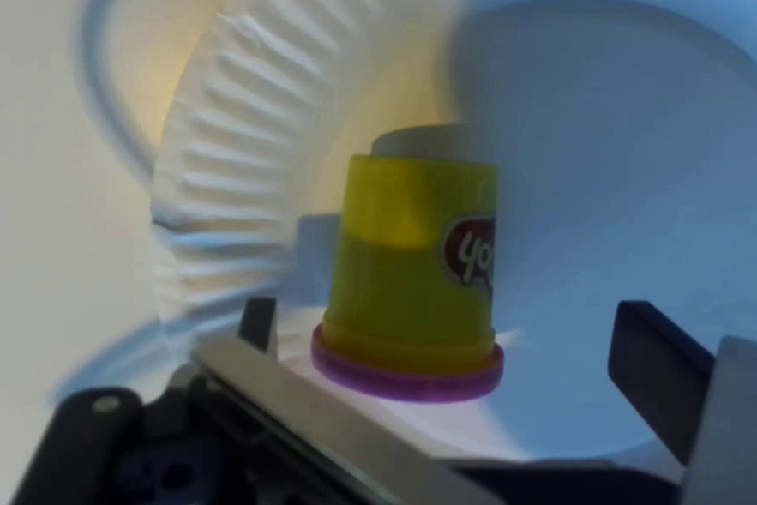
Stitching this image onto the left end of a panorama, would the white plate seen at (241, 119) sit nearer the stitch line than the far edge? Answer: no
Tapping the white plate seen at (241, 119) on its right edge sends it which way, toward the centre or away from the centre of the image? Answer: away from the centre
